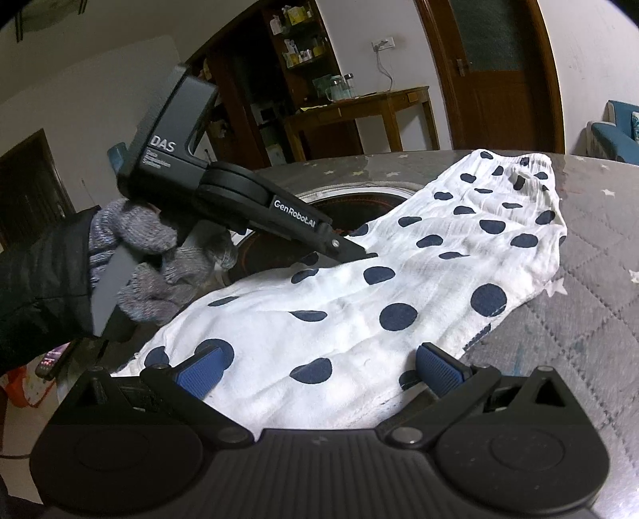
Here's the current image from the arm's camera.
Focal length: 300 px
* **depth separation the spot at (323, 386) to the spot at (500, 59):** 126cm
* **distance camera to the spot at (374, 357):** 14cm
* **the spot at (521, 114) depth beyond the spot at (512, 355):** 142cm
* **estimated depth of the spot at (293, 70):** 238cm
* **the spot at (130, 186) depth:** 14cm
